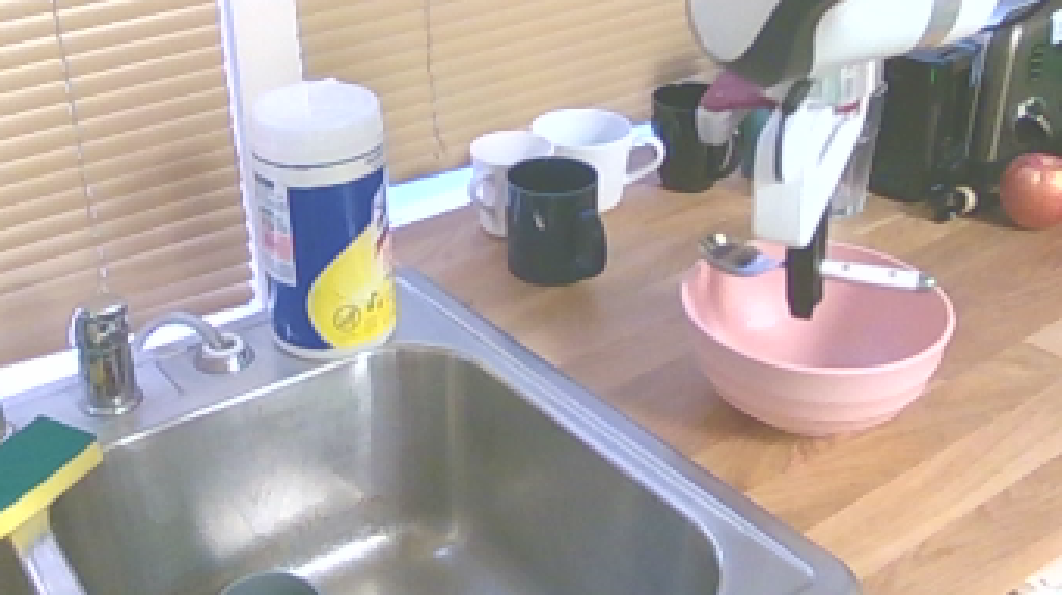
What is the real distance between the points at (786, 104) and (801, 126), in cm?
2.1
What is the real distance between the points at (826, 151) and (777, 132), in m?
0.080
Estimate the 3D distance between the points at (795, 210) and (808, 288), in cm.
13.7
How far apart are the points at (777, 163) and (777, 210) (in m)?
0.033
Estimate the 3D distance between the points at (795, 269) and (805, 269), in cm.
0.7
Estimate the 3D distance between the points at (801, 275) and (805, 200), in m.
0.132
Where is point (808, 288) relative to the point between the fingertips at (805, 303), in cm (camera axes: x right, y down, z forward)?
-0.4, -1.3, -1.8
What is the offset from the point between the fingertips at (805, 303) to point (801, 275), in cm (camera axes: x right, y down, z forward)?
-1.0, -2.2, -2.2
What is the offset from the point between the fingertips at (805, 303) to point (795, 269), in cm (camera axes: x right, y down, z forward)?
-1.4, -2.7, -2.2
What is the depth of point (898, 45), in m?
0.688
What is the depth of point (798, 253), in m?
0.871
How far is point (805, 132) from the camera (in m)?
0.764
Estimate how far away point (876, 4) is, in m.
0.662
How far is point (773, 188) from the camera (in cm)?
77.2
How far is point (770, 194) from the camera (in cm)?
77.5
